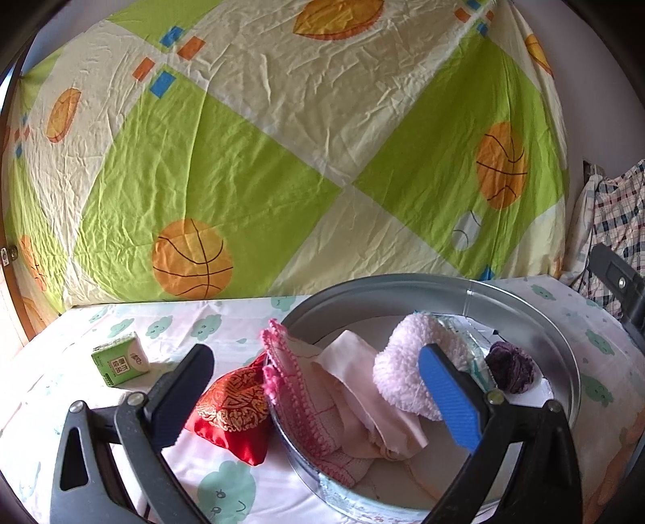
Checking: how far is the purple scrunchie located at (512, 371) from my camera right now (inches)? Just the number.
6.1
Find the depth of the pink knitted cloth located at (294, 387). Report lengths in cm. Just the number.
14.2
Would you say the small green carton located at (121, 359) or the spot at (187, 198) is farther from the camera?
spot at (187, 198)
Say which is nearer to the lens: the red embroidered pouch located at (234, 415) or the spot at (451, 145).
red embroidered pouch located at (234, 415)
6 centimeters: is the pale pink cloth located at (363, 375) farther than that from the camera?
yes
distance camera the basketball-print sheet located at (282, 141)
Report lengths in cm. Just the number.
28.9
